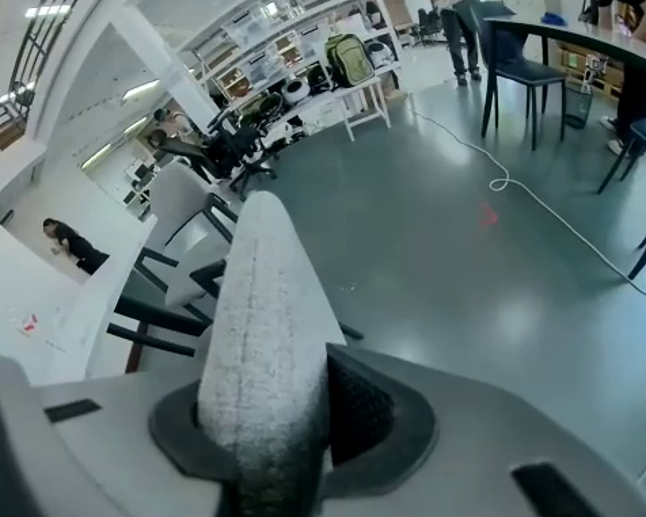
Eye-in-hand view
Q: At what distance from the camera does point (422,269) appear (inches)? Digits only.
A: 34.9
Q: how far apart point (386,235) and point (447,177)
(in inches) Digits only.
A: 21.1
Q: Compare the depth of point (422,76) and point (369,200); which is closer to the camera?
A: point (369,200)
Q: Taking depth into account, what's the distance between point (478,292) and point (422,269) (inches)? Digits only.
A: 9.9
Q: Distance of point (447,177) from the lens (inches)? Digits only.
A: 42.4
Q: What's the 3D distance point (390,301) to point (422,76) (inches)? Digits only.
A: 111.1
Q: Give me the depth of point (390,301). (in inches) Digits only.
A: 34.4
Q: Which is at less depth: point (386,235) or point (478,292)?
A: point (478,292)
